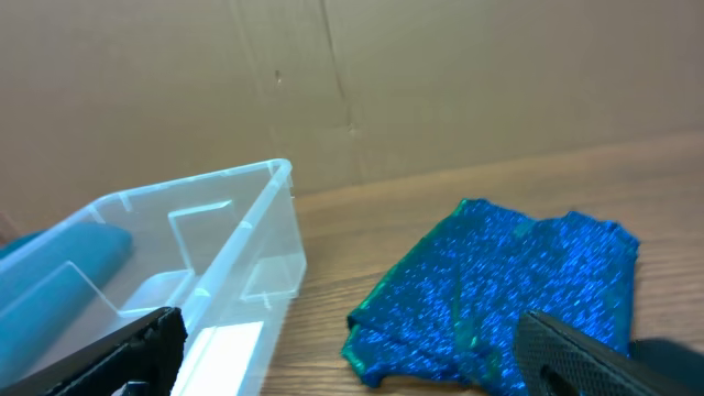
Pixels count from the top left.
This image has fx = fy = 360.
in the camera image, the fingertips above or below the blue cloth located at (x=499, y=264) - below
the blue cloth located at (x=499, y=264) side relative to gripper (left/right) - right
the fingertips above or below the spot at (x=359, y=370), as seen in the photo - above
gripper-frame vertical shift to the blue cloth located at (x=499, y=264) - down: 117 millimetres
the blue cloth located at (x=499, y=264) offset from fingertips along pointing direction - 194 millimetres
